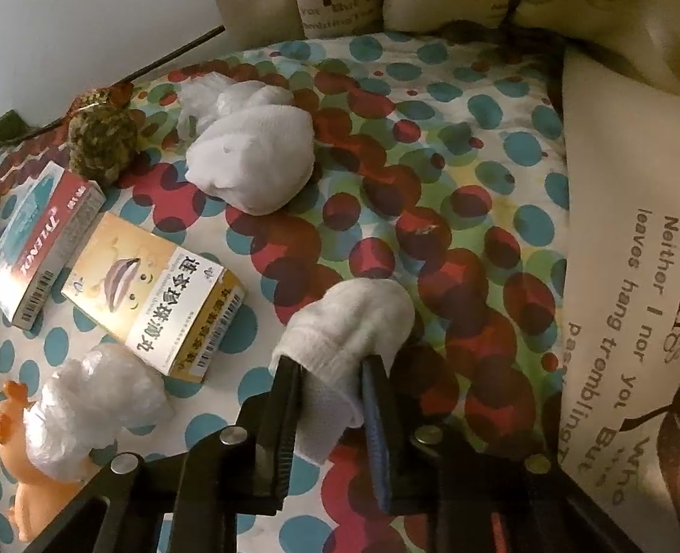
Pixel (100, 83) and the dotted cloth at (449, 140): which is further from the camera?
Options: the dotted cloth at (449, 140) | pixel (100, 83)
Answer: pixel (100, 83)
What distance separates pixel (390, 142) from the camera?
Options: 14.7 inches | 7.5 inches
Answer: 7.5 inches
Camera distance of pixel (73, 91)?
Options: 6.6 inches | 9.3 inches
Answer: 9.3 inches
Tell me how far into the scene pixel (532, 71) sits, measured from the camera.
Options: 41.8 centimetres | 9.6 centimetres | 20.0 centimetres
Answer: 20.0 centimetres
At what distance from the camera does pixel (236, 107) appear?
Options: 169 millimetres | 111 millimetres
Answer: 169 millimetres
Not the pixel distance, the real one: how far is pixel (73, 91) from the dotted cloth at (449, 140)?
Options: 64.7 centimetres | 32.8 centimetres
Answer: 32.8 centimetres
